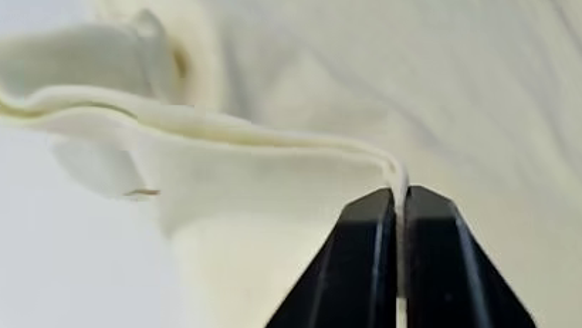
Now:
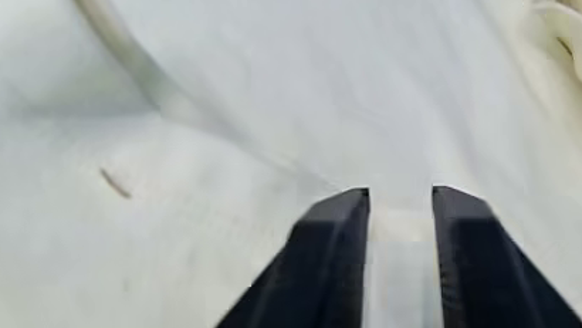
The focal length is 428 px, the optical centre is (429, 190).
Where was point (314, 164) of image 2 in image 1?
[461, 145]
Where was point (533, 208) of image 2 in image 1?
out of view
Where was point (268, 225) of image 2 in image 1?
[444, 179]
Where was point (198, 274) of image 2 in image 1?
hidden
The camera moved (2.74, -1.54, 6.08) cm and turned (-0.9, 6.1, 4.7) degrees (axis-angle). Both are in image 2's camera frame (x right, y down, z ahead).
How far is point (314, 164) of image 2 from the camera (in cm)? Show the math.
In image 1: (461, 145)
Lens distortion: small
Corrected for the turn = (461, 145) rotated by (0.9, -6.1, -4.7) degrees = (411, 138)
Disparity in x = 411 - 314 = 97 px
Pixels from centre = 411 - 429 = -18 px
Depth = (focal length * move right - pixels from centre * move ahead) / disparity = (428 * 2.74 - (-18) * 6.08) / 97 = (1172.72 - (-109.44)) / 97 = 1282.16 / 97 = 13.2 cm
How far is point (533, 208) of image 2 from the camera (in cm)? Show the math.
In image 1: out of view, so can't triangulate
Depth ≈ 16.3 cm
